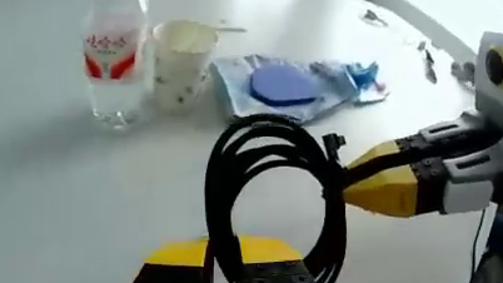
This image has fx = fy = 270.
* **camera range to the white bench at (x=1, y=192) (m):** 0.17
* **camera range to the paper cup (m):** 0.24
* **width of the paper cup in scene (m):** 0.05
